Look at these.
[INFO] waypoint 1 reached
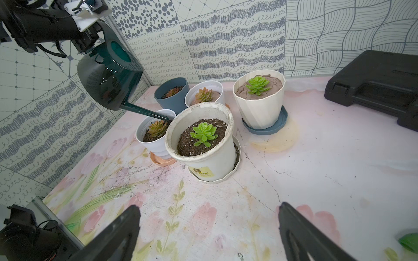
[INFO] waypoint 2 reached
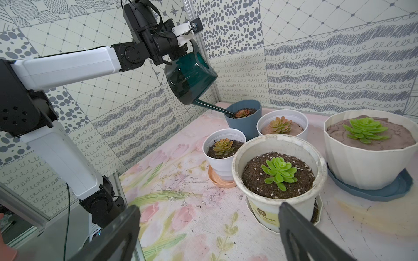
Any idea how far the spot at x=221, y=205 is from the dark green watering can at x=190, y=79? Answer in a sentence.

It's about 0.388 m.

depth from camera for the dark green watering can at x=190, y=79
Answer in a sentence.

That's 0.511 m.

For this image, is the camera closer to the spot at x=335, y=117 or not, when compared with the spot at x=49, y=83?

No

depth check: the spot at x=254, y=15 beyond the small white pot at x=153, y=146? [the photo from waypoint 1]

Yes

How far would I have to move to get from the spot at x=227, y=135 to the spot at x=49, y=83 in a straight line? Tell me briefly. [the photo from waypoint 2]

0.454 m or so.

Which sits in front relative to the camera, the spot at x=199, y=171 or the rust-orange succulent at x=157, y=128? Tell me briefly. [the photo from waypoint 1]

Should be the spot at x=199, y=171.

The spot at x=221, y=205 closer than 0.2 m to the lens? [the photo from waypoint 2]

No

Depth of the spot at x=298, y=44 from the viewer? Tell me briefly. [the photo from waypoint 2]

Depth: 0.532 m.

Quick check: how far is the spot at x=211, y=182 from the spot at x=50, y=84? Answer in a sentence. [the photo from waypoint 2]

It's about 0.467 m.

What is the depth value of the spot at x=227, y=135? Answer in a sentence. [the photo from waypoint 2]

It's roughly 0.484 m from the lens.

